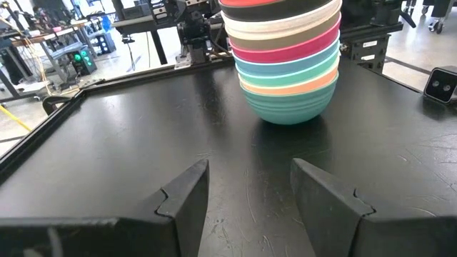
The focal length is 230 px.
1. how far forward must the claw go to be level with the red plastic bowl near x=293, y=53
18.2 centimetres
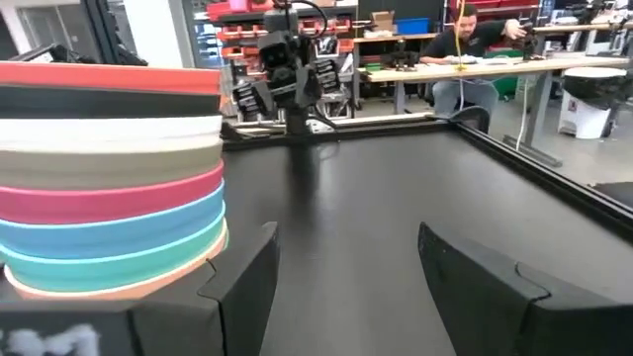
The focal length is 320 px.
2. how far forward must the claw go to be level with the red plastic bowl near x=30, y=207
6.2 centimetres
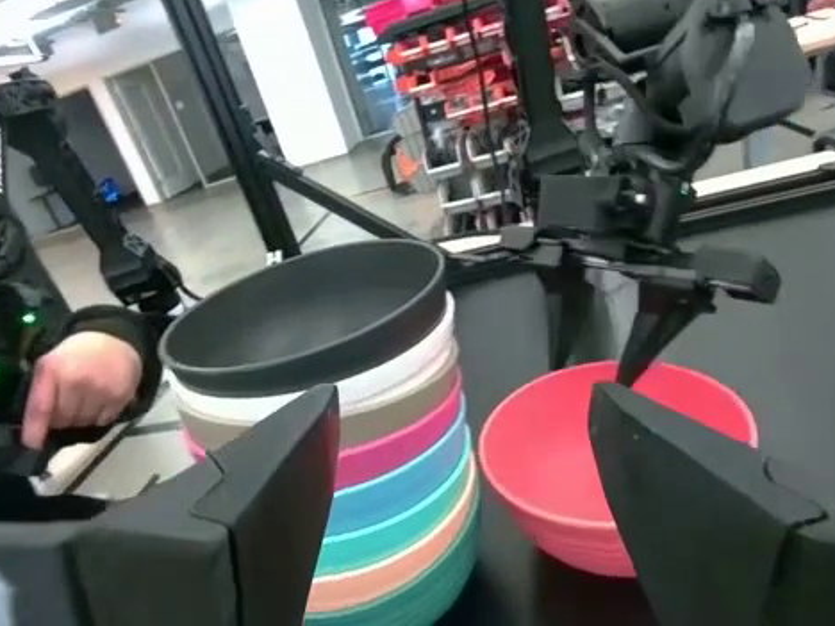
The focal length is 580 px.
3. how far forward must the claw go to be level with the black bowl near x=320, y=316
23.0 centimetres
